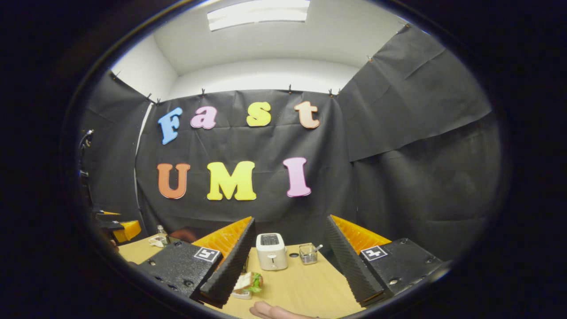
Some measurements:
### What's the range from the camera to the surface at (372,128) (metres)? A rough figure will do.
~0.79 m

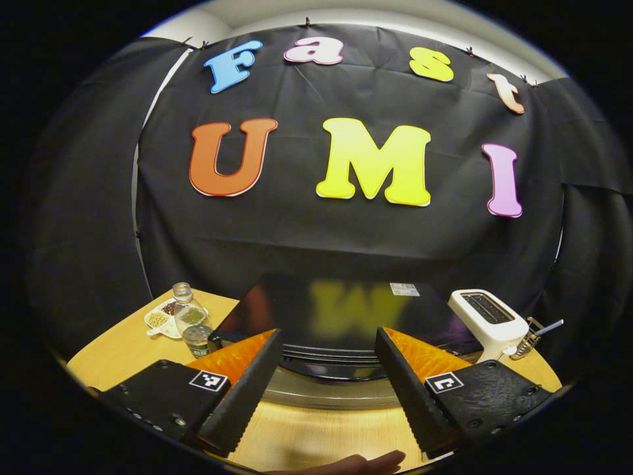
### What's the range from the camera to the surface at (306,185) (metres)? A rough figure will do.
~0.57 m

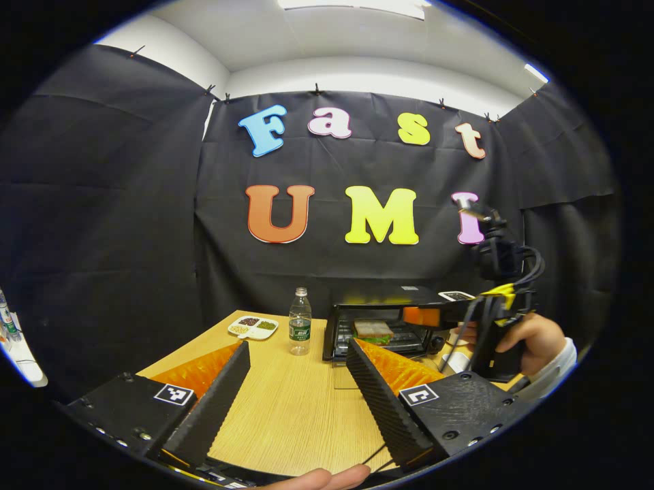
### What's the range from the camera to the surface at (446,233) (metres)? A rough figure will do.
~0.91 m

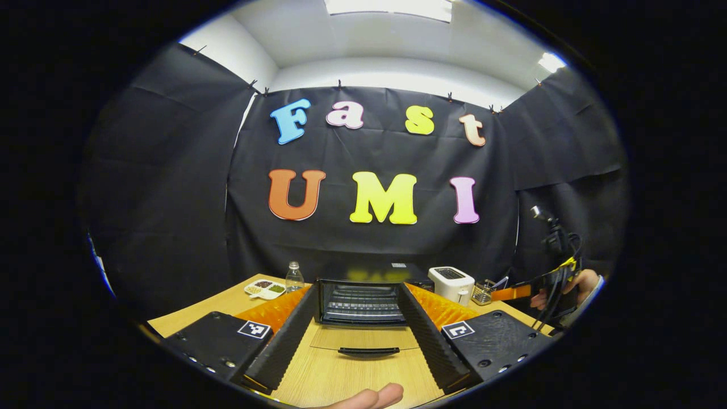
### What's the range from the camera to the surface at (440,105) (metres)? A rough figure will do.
~0.98 m

